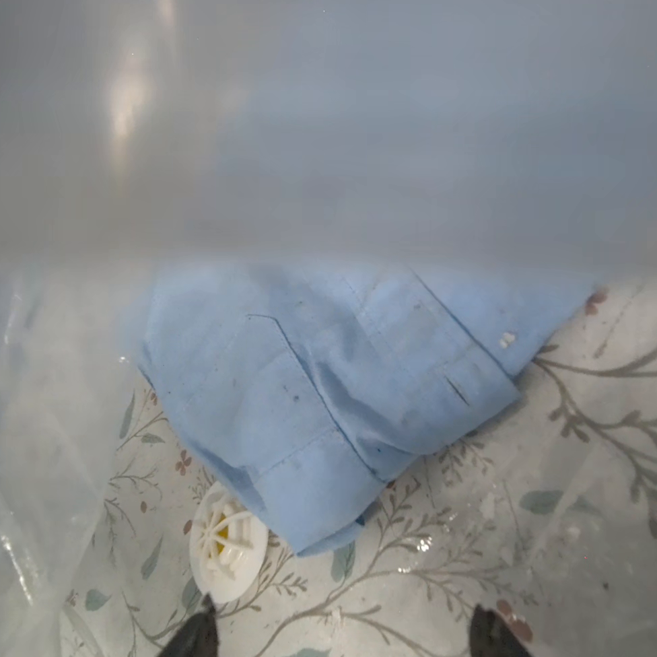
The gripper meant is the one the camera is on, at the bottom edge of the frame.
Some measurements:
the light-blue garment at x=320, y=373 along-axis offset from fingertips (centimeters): 9
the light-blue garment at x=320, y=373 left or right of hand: left
